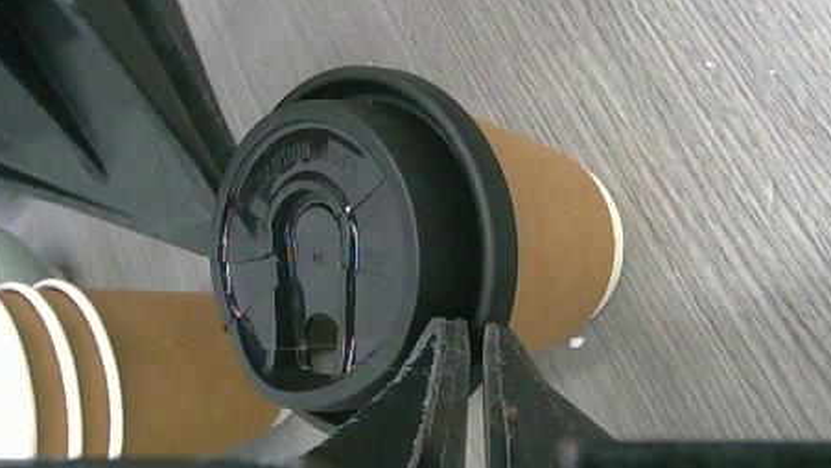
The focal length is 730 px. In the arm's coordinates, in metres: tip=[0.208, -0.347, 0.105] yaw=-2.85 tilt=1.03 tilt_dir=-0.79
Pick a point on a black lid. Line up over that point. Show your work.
Black lid: pixel (352, 227)
Where the gripper would land: (663, 305)
Offset right in the picture ~ -0.021 m
Offset up in the picture ~ 0.023 m
Picture right, in the arm's axes = (cos(yaw), sin(yaw)) = (cos(-2.85), sin(-2.85)) = (-0.958, -0.287)
Picture up, in the arm's axes = (-sin(yaw), cos(yaw)) = (0.287, -0.958)
Move = offset right * picture right + offset up * picture up = -0.021 * (-0.958, -0.287) + 0.023 * (0.287, -0.958) = (0.027, -0.016) m
New position = tip + move = (0.208, -0.347) + (0.027, -0.016) = (0.235, -0.363) m
Distance to move = sqrt(0.027**2 + (-0.016)**2) = 0.031 m
Lined up before the move (within 0.02 m)? 0.031 >= 0.02, so no
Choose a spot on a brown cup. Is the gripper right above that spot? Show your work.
Brown cup: pixel (566, 214)
Where the gripper would land: (663, 305)
Offset right in the picture ~ -0.004 m
Offset up in the picture ~ 0.026 m
Picture right, in the arm's axes = (cos(yaw), sin(yaw)) = (cos(-2.85), sin(-2.85)) = (-0.958, -0.287)
Picture up, in the arm's axes = (-sin(yaw), cos(yaw)) = (0.287, -0.958)
Move = offset right * picture right + offset up * picture up = -0.004 * (-0.958, -0.287) + 0.026 * (0.287, -0.958) = (0.011, -0.024) m
New position = tip + move = (0.208, -0.347) + (0.011, -0.024) = (0.219, -0.371) m
Distance to move = sqrt(0.011**2 + (-0.024)**2) = 0.026 m
Lined up (within 0.02 m)? 0.026 >= 0.02, so no
